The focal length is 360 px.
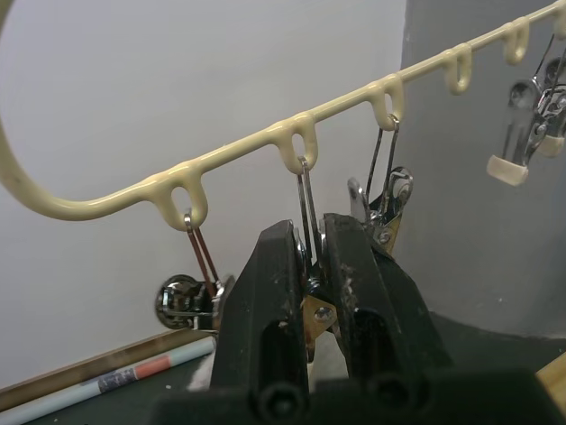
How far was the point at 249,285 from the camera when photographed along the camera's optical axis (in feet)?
0.248

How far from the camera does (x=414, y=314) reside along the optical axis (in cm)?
6.7

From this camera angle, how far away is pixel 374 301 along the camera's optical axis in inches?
2.58

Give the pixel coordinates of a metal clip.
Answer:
(308, 231)

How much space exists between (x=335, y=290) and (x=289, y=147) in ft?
0.201

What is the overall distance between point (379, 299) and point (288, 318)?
0.057ft

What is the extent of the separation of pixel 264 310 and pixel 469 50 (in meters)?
0.157

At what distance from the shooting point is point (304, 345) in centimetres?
6.7

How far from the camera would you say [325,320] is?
9.8 cm

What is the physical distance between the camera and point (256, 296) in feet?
0.235

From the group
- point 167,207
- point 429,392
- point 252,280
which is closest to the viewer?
point 429,392

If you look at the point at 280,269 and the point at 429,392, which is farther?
the point at 280,269

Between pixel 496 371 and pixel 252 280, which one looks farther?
pixel 252 280

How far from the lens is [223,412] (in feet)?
0.170

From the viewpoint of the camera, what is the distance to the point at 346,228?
88 millimetres

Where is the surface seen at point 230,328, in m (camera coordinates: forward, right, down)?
(0.068, -0.010, 0.022)

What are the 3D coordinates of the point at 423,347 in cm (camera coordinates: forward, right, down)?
(6.2, 2.5, 2.4)
